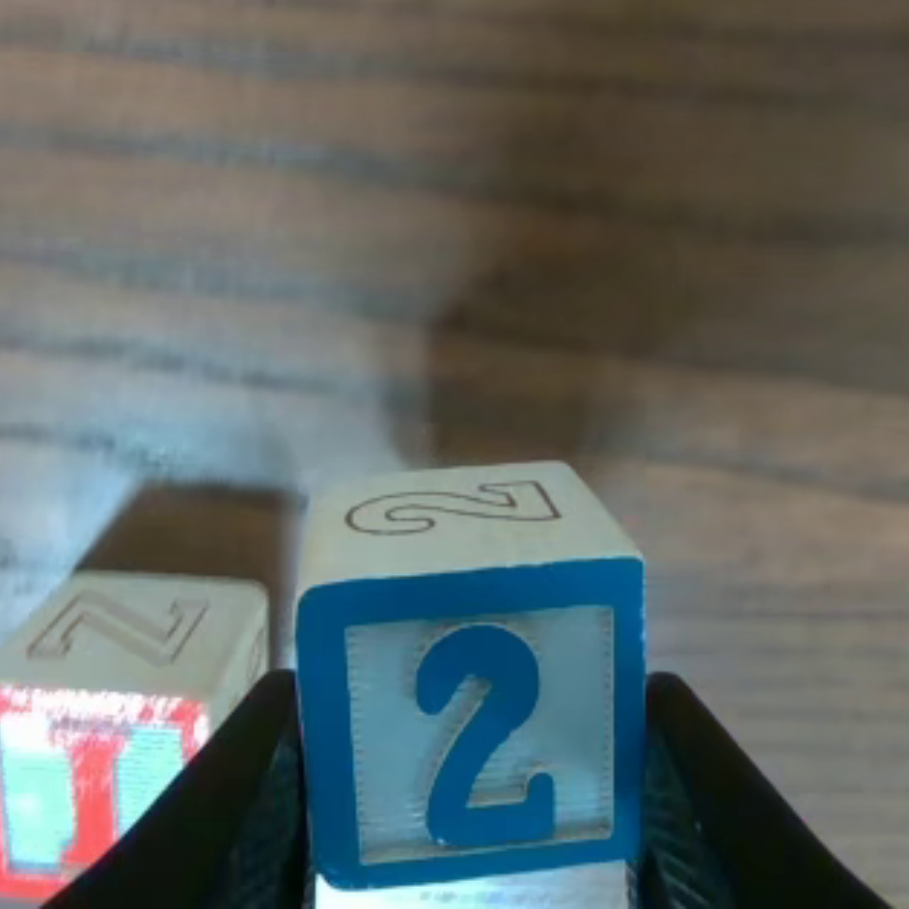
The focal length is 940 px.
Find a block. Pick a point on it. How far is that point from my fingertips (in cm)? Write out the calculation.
Where the fingertips would meet: at (458, 723), depth ≈ 9.5 cm
Block: at (470, 647), depth ≈ 7.8 cm
Forward = object depth - fingertip depth = 7.8 - 9.5 = -1.7 cm
Right of the fingertips ≈ 0.1 cm
Down from the fingertips ≈ -1.2 cm
Total distance = sqrt(forward^2 + right^2 + down^2) = sqrt((-1.7)^2 + 0.1^2 + (-1.2)^2) = 2.1 cm
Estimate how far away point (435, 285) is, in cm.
12.5
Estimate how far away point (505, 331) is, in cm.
12.7
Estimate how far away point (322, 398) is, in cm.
13.0
